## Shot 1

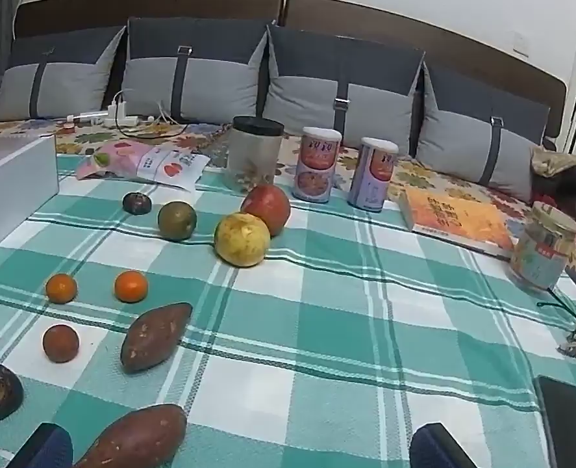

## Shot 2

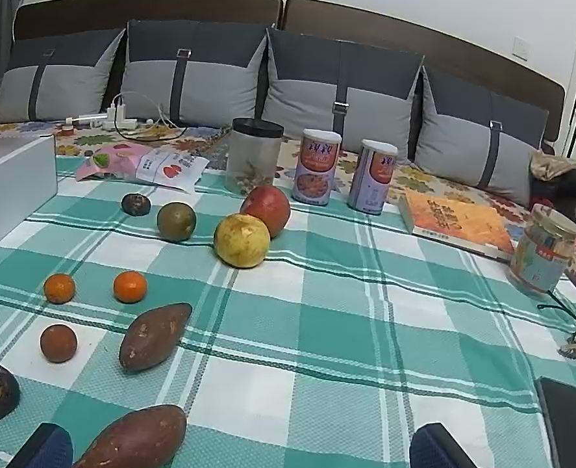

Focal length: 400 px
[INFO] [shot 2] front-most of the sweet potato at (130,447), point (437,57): the sweet potato at (130,447)
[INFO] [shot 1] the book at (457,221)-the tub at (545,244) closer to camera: the tub
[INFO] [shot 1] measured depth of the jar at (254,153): 0.641 m
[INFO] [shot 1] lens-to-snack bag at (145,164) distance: 0.630 m
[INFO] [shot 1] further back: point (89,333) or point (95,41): point (95,41)
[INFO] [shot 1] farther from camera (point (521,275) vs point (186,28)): point (186,28)
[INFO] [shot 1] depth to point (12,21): 1.433 m
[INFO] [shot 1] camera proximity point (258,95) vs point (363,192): point (363,192)
